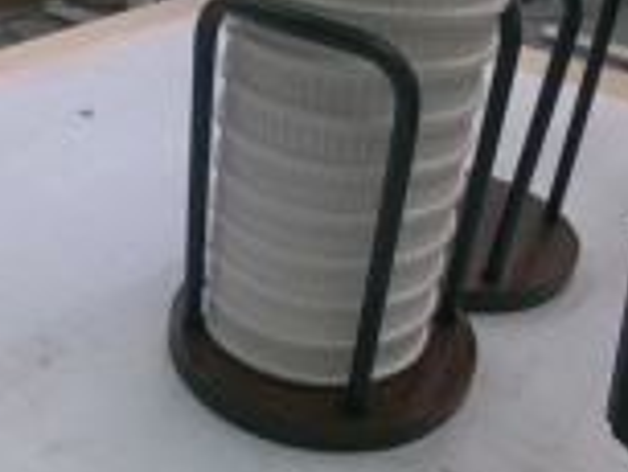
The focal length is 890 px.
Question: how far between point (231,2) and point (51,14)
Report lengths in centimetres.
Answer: 252.5 cm

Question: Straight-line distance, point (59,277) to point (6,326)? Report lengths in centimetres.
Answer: 3.7 cm

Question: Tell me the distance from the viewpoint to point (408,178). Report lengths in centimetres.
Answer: 23.6 cm

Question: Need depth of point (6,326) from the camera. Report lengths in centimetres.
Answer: 30.9 cm

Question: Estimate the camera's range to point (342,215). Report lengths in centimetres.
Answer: 25.6 cm

